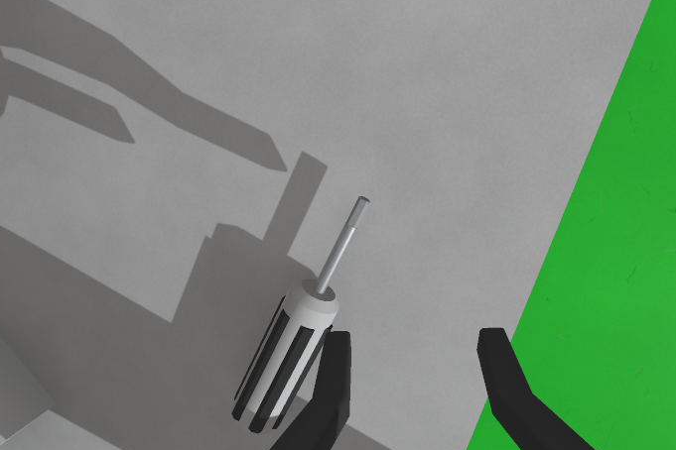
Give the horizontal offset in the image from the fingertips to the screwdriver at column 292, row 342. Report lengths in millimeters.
left by 38 mm
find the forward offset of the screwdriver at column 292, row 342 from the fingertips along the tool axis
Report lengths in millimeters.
roughly 24 mm
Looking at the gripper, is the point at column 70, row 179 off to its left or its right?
left
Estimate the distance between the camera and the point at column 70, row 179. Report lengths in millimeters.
roughly 189 mm
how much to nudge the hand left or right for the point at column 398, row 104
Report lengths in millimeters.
left by 2 mm
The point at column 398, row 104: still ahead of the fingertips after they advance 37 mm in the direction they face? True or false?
true
